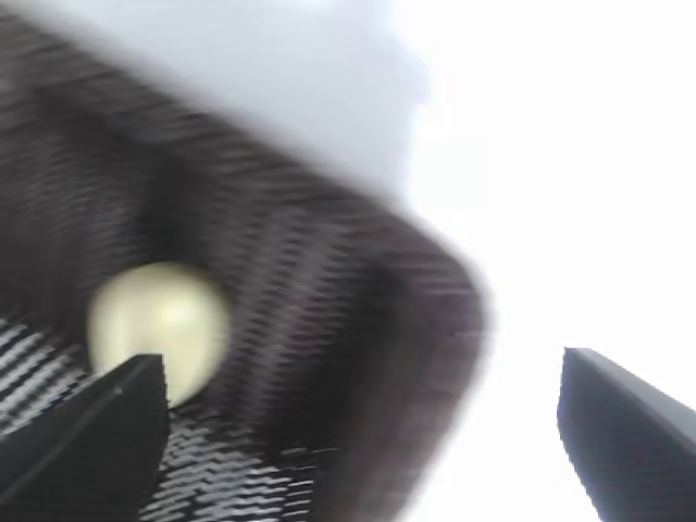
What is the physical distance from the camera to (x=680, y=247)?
25.1 centimetres

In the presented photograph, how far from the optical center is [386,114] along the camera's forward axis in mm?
279

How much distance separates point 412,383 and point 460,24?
0.178 meters

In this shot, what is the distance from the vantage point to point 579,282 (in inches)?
10.41

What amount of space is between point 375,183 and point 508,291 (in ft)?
0.280

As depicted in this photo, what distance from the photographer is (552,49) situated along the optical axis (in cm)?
25.7

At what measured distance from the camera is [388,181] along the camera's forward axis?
0.925 ft

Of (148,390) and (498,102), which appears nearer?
(148,390)

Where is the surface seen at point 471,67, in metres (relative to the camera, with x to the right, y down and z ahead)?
(0.058, -0.086, 0.267)

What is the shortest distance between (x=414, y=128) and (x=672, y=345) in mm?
157

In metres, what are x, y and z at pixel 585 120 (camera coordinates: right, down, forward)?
(0.108, -0.059, 0.256)

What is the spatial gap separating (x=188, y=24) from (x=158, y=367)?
23.7 cm

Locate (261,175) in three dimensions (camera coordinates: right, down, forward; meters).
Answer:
(-0.045, -0.037, 0.283)

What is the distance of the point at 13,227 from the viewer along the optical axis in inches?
12.69

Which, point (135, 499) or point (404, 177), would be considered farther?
point (404, 177)

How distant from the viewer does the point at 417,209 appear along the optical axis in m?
0.280

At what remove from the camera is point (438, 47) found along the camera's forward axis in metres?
0.270

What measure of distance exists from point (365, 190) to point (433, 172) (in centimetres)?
3.5

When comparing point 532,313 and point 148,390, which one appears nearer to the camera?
point 148,390

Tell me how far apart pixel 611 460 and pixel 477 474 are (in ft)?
0.697

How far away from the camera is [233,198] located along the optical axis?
28.8 cm
